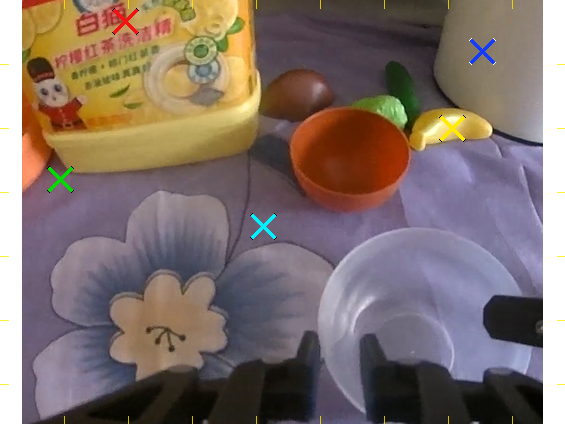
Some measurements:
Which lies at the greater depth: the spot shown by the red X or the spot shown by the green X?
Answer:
The more distant is the spot shown by the green X.
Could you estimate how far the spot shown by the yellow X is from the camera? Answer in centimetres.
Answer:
Its depth is about 26.7 cm.
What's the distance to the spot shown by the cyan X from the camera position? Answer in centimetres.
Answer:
Roughly 23.9 cm.
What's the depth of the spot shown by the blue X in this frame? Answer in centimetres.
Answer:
It's 26.0 cm away.
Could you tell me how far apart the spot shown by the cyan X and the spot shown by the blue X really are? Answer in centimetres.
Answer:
It comes to 19.9 cm.
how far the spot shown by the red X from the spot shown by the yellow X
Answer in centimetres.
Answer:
I'd say 21.6 cm.
